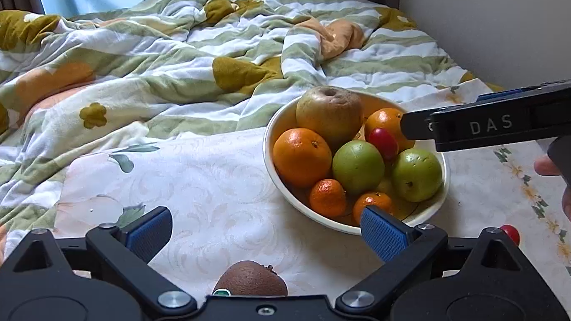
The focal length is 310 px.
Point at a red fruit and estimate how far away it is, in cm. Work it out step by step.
Pixel: (378, 138)
Endpoints: (372, 129), (396, 156)
Size in pixels = √((396 - 372)² + (156 - 129)²) = 36 px
Actual size ≈ 3.4 cm
Depth = focal length × actual size / size in pixels = 310 × 3.4 / 36 = 29.3 cm
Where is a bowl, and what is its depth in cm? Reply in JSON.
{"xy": [413, 213], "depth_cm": 26.2}
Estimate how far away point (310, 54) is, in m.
0.757
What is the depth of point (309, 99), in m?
0.309
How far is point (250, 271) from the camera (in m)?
0.208
